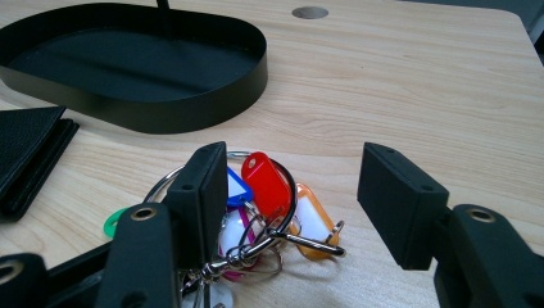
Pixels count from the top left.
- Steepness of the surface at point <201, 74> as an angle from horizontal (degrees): 1
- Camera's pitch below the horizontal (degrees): 46
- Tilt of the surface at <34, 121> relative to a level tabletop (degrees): 3
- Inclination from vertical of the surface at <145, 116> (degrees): 2
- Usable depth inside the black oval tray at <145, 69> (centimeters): 2.8
